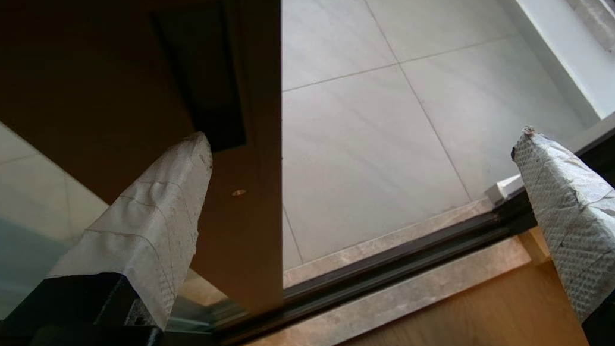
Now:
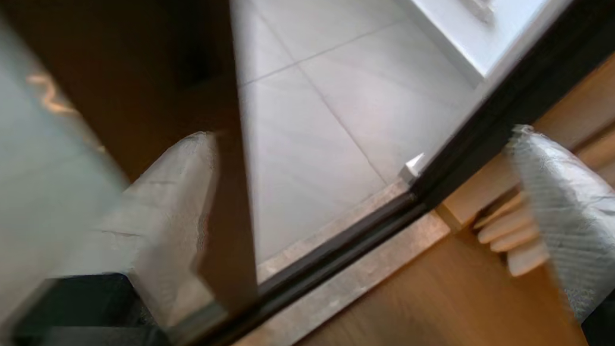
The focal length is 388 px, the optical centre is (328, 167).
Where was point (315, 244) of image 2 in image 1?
[390, 244]
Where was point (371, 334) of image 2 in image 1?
[432, 345]
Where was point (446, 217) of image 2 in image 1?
[529, 246]
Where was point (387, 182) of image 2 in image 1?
[472, 197]
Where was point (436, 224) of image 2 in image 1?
[517, 250]
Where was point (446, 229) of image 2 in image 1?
[527, 258]
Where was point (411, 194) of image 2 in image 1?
[495, 215]
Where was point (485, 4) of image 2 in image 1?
[613, 32]
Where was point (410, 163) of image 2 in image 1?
[501, 183]
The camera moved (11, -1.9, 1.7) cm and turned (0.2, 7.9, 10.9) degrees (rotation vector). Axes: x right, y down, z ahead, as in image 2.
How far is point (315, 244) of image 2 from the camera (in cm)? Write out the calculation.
Match in image 1: (390, 244)
Lens distortion: small
With the camera's turn undone = (390, 244) rotated by (-0.2, -7.9, -10.9) degrees = (350, 236)
Shift in x = 350 − 315 = 35 px
Pixels from centre = 350 − 328 = 22 px
Depth = (focal length × move right − pixels from centre × move ahead) ÷ shift = (388 × 11 − 22 × 1.7) ÷ 35 = (4268 − 37.4) ÷ 35 = 4230.6 ÷ 35 = 120.9 cm
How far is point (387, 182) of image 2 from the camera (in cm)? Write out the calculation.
Match in image 1: (472, 197)
Lens distortion: small
With the camera's turn undone = (472, 197) rotated by (-0.2, -7.9, -10.9) degrees = (417, 175)
Shift in x = 417 − 387 = 30 px
Pixels from centre = 417 − 328 = 89 px
Depth = (focal length × move right − pixels from centre × move ahead) ÷ shift = (388 × 11 − 89 × 1.7) ÷ 30 = (4268 − 151.3) ÷ 30 = 4116.7 ÷ 30 = 137.2 cm
